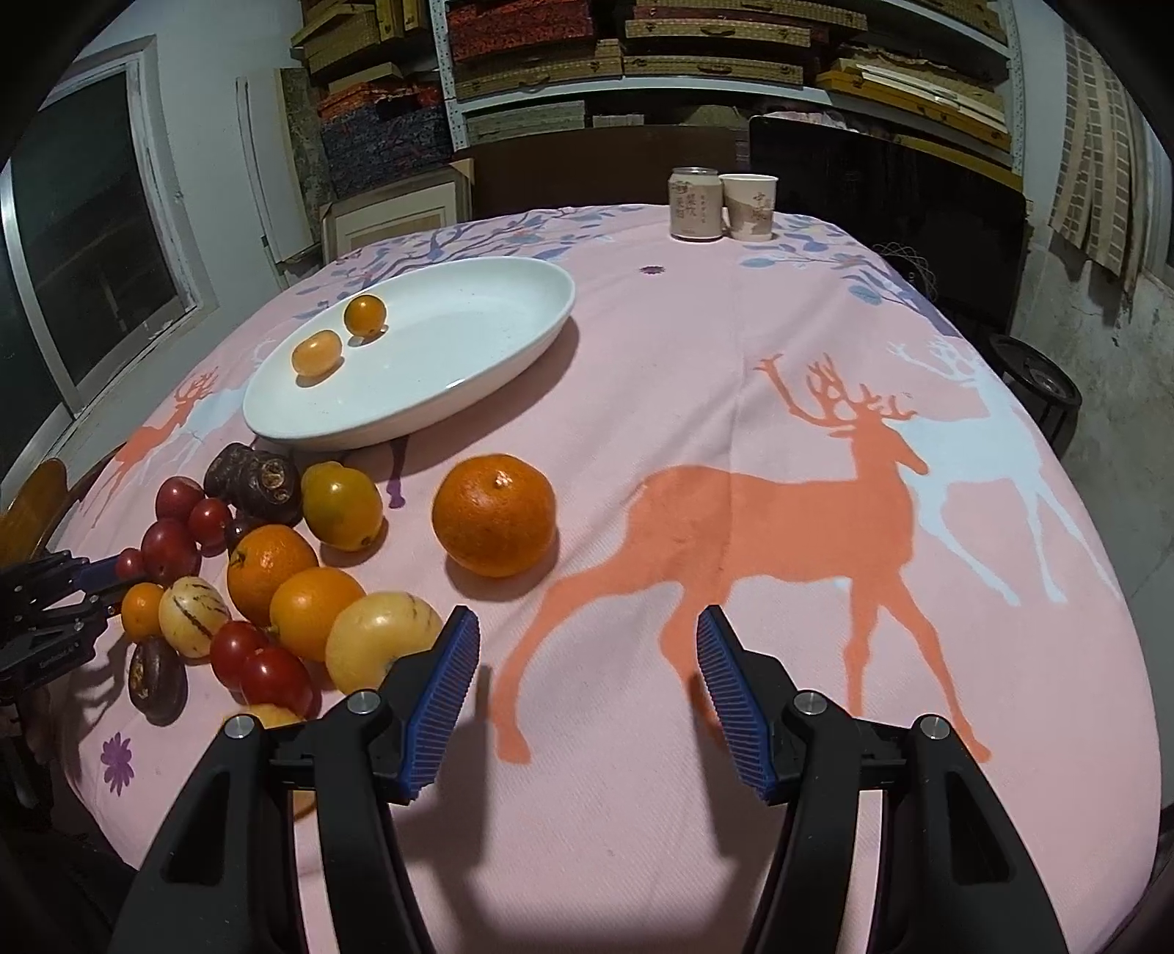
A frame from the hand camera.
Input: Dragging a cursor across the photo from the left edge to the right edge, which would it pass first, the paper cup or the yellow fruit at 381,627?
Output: the yellow fruit
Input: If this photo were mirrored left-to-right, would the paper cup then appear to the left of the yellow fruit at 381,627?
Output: yes
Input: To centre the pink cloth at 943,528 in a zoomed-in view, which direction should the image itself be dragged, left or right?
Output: left
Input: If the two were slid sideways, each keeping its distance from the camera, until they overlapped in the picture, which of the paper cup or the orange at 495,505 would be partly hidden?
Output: the paper cup
